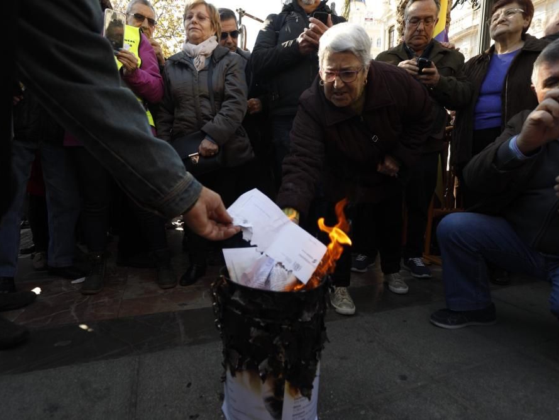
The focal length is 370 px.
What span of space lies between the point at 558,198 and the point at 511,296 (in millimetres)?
1164

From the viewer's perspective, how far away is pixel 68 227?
304cm

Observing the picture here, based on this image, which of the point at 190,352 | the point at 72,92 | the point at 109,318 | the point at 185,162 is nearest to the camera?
the point at 72,92

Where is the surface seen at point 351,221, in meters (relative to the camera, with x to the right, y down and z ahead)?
(0.54, 0.09, 2.78)

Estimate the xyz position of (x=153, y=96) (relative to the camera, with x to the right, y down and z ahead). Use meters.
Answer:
(-1.05, -0.94, 3.01)

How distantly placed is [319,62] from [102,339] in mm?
2137

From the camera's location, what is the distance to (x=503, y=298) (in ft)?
9.16

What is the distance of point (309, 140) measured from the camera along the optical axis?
243cm

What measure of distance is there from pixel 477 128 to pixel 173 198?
9.65ft

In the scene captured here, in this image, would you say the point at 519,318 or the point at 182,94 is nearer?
the point at 519,318

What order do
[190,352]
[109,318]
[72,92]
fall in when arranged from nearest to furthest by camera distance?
[72,92] → [190,352] → [109,318]

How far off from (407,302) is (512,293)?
86 centimetres

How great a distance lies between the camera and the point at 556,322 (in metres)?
2.39

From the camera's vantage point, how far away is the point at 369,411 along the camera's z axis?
5.10 ft

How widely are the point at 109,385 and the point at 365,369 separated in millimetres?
1222

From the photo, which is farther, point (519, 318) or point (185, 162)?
point (185, 162)

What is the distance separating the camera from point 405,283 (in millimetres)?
3084

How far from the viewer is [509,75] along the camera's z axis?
2.96 m

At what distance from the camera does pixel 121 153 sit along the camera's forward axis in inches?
39.0

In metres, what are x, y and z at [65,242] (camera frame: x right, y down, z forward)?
(-1.81, 0.27, 3.06)

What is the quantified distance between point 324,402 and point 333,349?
43cm

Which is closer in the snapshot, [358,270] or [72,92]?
[72,92]

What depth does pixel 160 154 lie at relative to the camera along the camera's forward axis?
1024mm
